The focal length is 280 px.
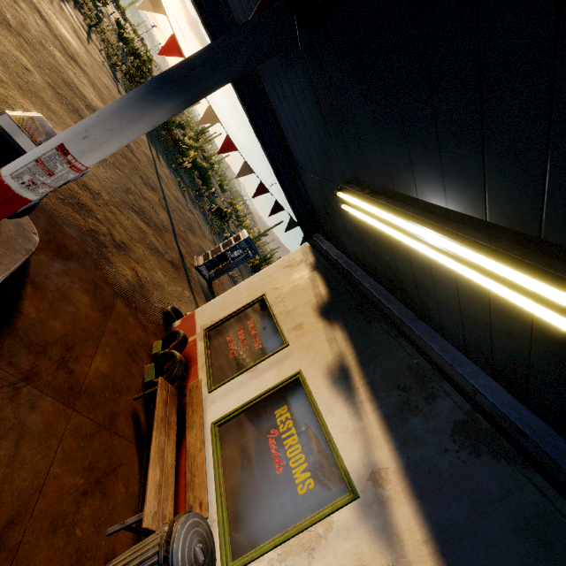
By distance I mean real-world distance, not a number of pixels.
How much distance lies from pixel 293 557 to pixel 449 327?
2.78 metres

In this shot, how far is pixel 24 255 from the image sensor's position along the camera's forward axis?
3.79 m

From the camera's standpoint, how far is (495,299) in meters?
2.16

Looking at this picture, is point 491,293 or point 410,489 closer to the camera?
point 491,293

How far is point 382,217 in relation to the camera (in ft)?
8.66

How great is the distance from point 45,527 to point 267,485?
83.3 inches

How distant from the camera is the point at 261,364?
469cm

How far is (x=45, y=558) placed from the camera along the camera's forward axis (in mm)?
2441

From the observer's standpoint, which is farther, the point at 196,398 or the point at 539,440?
the point at 196,398

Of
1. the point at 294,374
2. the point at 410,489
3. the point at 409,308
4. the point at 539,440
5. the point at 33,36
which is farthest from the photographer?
the point at 33,36

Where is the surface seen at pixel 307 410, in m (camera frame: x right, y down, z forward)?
(0.33, 1.71, 3.79)

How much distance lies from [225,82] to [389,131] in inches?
53.9

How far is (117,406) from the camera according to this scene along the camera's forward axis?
410 cm

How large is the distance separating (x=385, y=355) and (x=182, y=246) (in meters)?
10.7

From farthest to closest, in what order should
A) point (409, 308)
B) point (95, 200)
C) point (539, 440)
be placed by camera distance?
1. point (95, 200)
2. point (409, 308)
3. point (539, 440)

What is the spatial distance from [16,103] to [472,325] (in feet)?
30.8

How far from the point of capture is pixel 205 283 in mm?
12516

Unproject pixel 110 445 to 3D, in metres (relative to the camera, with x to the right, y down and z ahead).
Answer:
(-2.22, 2.09, 3.65)

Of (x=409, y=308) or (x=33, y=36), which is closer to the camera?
(x=409, y=308)

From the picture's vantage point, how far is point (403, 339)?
3879mm

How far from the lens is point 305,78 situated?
301 cm

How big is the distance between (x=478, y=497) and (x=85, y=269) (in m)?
6.37

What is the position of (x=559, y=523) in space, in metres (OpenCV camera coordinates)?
(2.10, 1.83, 2.15)
